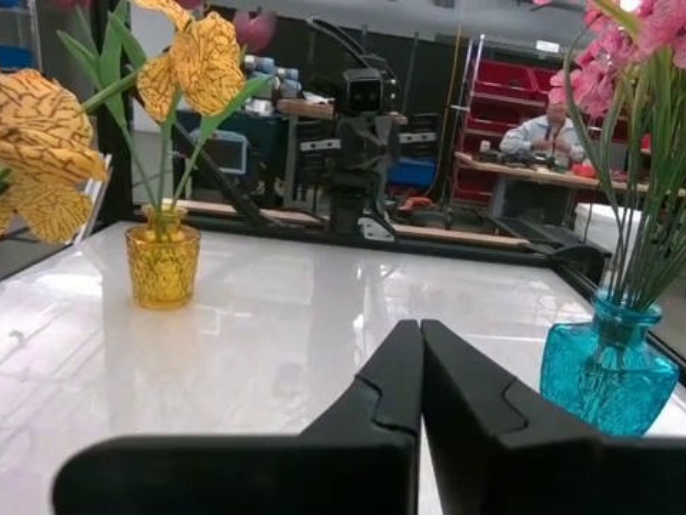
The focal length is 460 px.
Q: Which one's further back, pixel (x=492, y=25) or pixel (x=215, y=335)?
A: That would be pixel (x=492, y=25).
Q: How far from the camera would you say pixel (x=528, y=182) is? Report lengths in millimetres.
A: The camera is 3442 mm from pixel (x=528, y=182).
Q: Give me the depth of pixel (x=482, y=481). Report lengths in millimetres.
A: Roughly 60 mm.
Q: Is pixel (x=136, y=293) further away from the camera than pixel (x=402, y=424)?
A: yes
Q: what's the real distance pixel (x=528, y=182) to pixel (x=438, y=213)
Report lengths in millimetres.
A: Somewhere around 1479 mm.
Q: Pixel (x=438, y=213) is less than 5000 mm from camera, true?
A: yes
